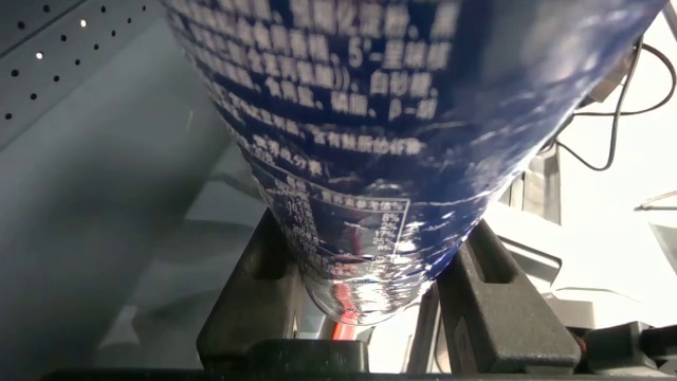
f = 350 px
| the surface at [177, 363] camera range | 0.207 m |
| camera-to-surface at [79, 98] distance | 0.296 m |
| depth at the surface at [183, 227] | 0.257 m |
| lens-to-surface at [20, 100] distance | 0.267 m |
